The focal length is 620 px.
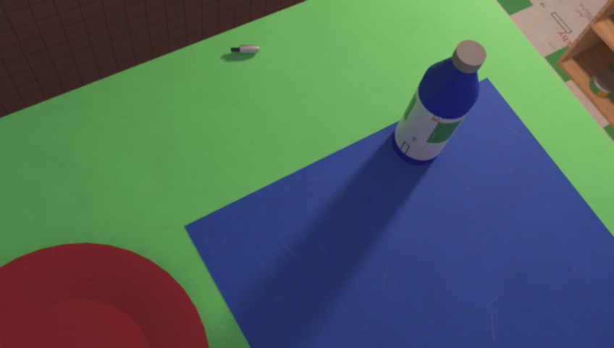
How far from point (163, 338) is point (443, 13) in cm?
56.4

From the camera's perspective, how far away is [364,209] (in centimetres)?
72.0

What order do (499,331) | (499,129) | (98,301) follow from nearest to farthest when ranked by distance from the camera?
(98,301) < (499,331) < (499,129)

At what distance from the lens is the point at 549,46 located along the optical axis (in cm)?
202.2

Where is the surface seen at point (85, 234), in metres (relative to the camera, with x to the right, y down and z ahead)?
(-0.237, 0.065, 0.666)

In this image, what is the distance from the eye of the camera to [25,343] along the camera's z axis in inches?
23.97

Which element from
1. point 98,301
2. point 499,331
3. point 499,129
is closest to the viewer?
point 98,301

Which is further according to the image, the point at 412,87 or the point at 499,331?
the point at 412,87

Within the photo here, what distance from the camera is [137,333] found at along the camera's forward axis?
2.055 ft

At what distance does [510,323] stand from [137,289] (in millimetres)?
402

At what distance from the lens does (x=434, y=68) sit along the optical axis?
63.9cm

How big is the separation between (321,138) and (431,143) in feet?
0.44

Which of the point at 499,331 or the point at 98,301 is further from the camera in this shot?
the point at 499,331

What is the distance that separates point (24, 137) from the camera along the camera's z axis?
704 millimetres

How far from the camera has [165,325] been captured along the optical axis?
2.056 ft

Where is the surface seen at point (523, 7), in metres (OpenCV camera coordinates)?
(0.723, -0.554, 2.080)

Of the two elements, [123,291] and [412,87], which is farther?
[412,87]

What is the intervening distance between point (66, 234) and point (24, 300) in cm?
7.9

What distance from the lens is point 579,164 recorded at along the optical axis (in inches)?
30.94

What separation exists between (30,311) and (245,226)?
0.23 metres

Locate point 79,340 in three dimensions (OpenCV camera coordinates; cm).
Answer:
(-22.5, 16.4, 61.6)

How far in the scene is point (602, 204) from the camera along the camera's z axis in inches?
30.16

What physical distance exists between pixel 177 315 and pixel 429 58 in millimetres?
461
